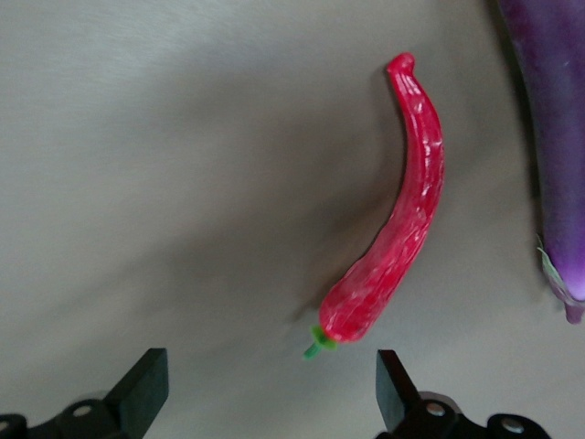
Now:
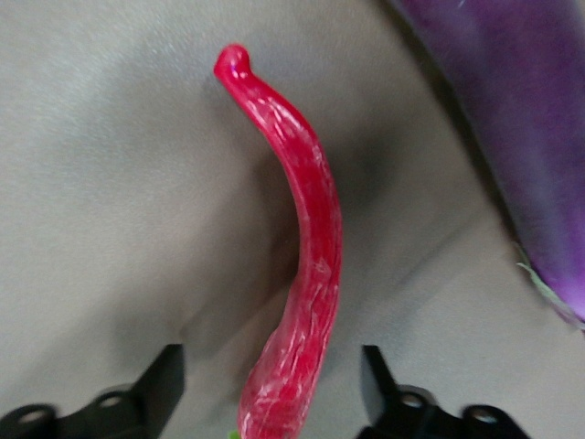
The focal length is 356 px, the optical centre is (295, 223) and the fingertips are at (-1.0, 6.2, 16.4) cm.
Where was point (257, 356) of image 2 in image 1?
[339, 276]
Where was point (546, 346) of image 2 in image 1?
[535, 317]
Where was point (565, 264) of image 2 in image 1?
[573, 252]
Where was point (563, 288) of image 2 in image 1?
[566, 270]
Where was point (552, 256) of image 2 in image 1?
[566, 245]
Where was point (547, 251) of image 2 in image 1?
[563, 240]
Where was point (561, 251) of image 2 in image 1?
[574, 242]
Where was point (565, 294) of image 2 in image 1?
[565, 274]
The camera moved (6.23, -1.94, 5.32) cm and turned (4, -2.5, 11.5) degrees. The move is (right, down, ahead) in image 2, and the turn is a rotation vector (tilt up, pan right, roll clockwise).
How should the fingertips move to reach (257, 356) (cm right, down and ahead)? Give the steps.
In image 1: (339, 276)
Lens distortion: small
With the camera's turn undone = (339, 276) rotated by (-4, 2.5, -11.5) degrees = (368, 290)
Shift in x = 368 - 257 = 111 px
Pixels from centre = 368 - 295 = 73 px
Depth = (focal length * move right - pixels from centre * move ahead) / shift = (356 * 6.23 - 73 * 5.32) / 111 = (2217.88 - 388.36) / 111 = 1829.52 / 111 = 16.5 cm
Right of the camera = (x - centre x) * depth / focal length = (257 - 295) * 16.5 / 356 = -1.8 cm
Down from the camera = (y - centre y) * depth / focal length = (356 - 223) * 16.5 / 356 = 6.2 cm
Offset = (right, down, depth) - fingertips = (-1.8, 6.2, 16.5) - (-1.0, 6.2, 16.4) = (-0.8, 0.0, 0.1) cm
Between the fingers? yes
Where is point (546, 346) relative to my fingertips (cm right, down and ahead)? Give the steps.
In image 1: (535, 317)
Lens distortion: small
With the camera's turn undone = (535, 317) rotated by (-4, 2.5, -11.5) degrees = (580, 293)
Shift in y = 293 - 346 = -53 px
Pixels from centre = 293 - 223 = 70 px
Depth = (focal length * move down - pixels from centre * move ahead) / shift = (356 * (-1.94) - 70 * 5.32) / (-53) = (-690.64 - 372.4) / (-53) = -1063.04 / (-53) = 20.1 cm
Right of the camera: about 14.4 cm
Down from the camera: about 7.0 cm
Offset = (right, down, depth) - fingertips = (14.4, 7.0, 20.1) - (-1.0, 6.2, 16.4) = (15.4, 0.8, 3.7) cm
Between the fingers? no
